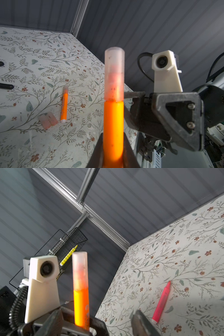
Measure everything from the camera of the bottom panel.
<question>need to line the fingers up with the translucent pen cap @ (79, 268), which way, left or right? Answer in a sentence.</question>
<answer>Compared with the jaws, the translucent pen cap @ (79, 268) is off to the left.</answer>
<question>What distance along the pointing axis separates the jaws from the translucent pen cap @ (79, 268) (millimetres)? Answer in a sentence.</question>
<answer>For the fingertips to be even with the translucent pen cap @ (79, 268), the arm must advance 41 millimetres.</answer>
